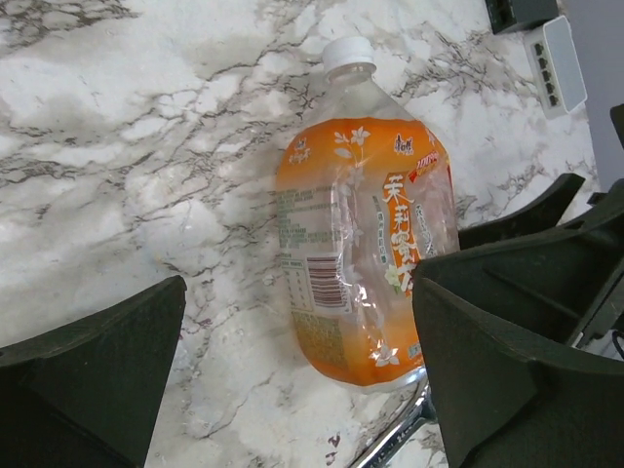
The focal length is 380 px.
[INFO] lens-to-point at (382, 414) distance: 0.285 m
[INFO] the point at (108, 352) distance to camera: 0.094 m
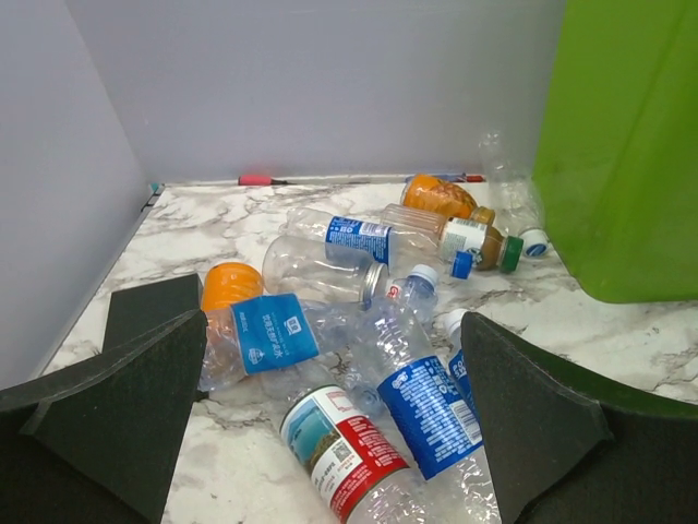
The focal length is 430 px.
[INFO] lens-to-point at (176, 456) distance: 0.124 m
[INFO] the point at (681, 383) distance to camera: 0.399 m
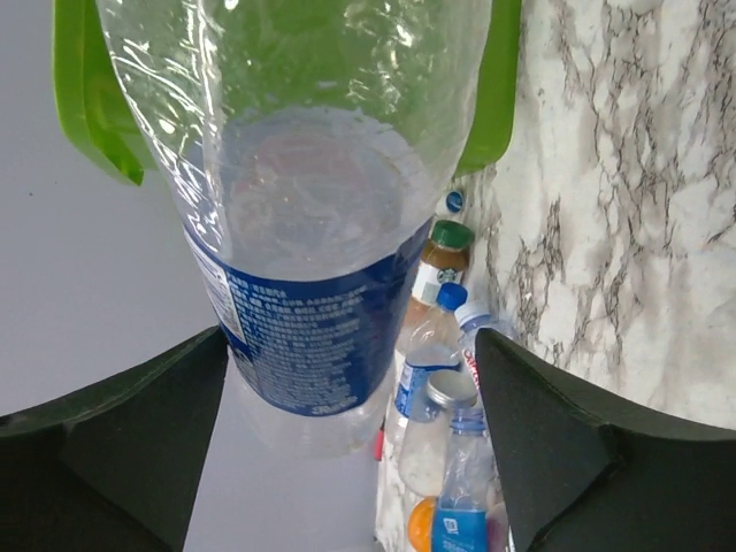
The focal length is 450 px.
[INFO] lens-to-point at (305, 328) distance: 0.096 m
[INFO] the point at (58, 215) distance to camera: 0.571 m
